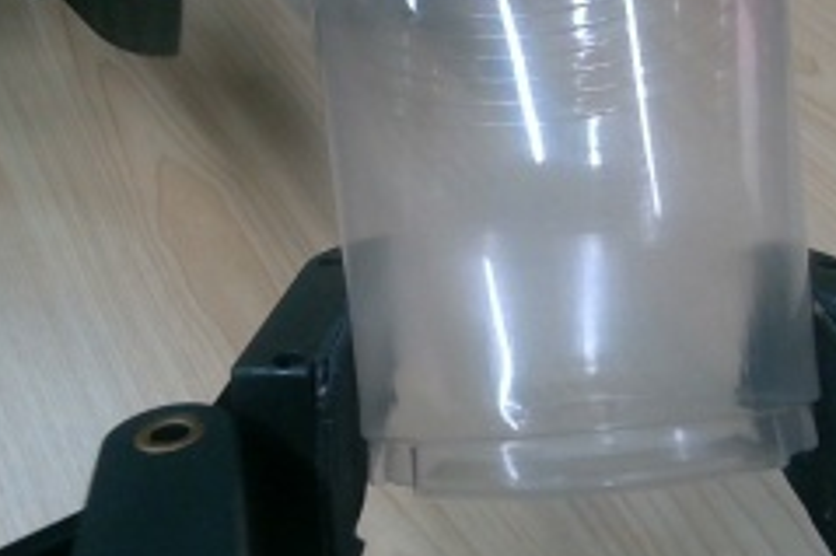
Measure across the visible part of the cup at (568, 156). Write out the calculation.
True size ≈ 4.8 cm
Endpoints: (333, 175), (790, 140)
Size in pixels = √((790 - 333)² + (175 - 140)²) = 458 px
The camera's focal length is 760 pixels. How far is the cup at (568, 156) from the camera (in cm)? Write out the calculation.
Depth = focal length × true size / size in pixels = 760 × 4.8 / 458 = 8.0 cm
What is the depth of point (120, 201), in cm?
25.3
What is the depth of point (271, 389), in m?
0.071
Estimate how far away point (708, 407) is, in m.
0.076
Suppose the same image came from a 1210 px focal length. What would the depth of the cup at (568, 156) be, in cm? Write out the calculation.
Depth = focal length × true size / size in pixels = 1210 × 4.8 / 458 = 12.7 cm
